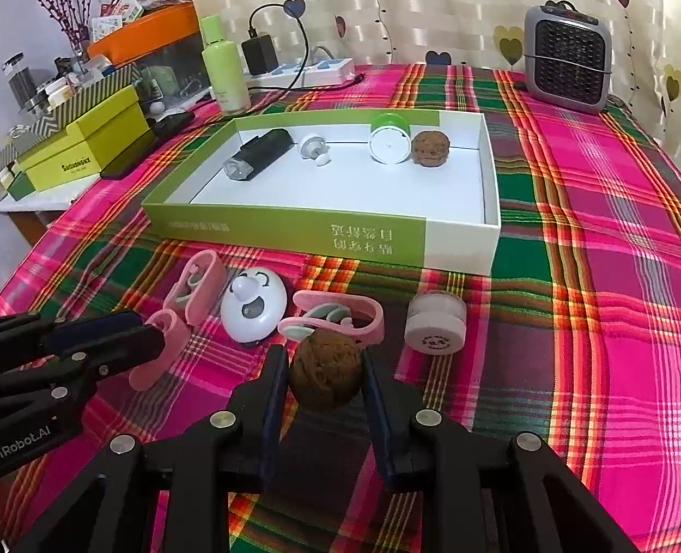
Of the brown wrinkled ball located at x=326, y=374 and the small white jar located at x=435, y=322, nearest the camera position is the brown wrinkled ball.
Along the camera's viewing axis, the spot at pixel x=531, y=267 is 7 inches out.
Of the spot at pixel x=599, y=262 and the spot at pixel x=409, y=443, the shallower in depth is the spot at pixel x=409, y=443.
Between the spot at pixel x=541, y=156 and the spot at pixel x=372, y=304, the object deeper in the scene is the spot at pixel x=541, y=156.
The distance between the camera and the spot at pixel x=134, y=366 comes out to 5 inches.
